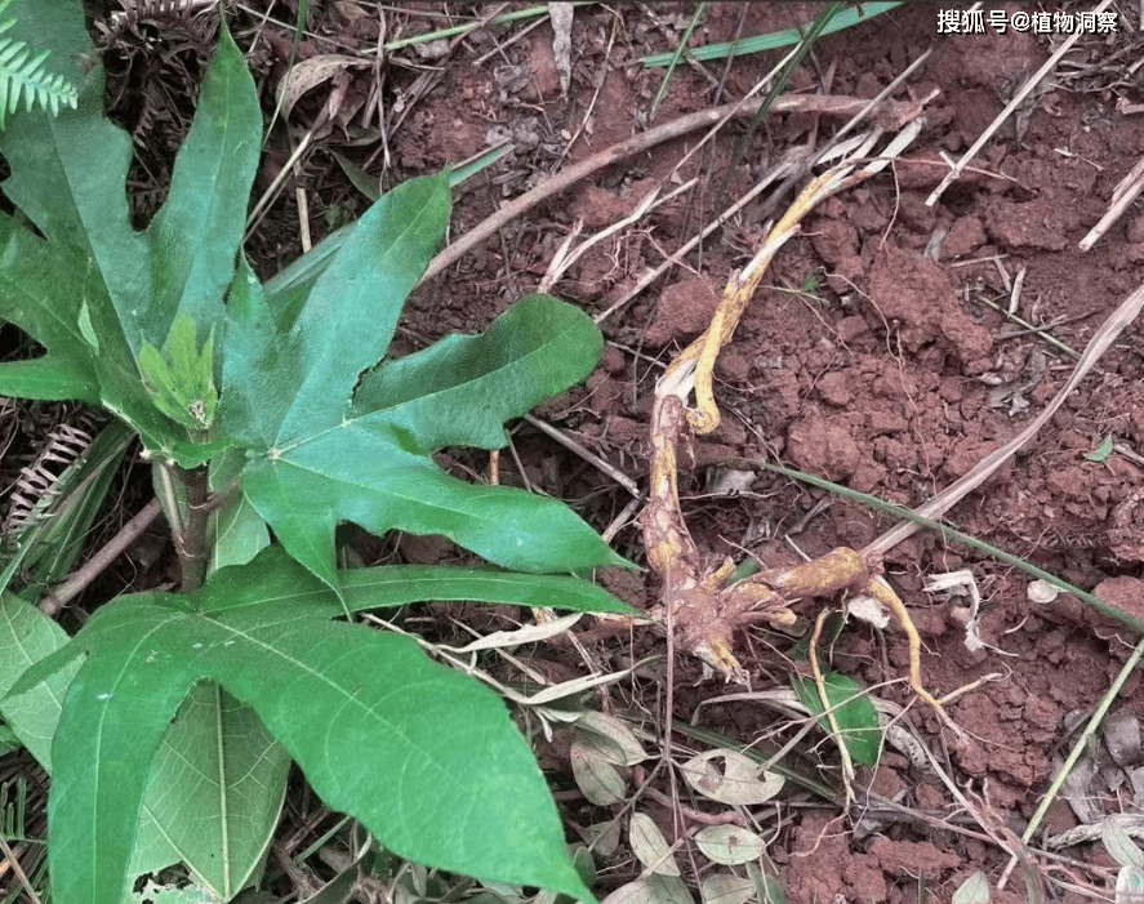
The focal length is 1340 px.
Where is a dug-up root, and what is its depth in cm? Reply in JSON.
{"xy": [671, 424], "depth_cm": 55.7}
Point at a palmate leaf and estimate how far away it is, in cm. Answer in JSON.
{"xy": [396, 400], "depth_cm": 51.1}
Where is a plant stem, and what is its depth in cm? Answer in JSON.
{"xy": [194, 529], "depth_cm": 50.9}
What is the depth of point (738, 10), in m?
0.604
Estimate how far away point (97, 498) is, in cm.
56.4
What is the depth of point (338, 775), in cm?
40.8
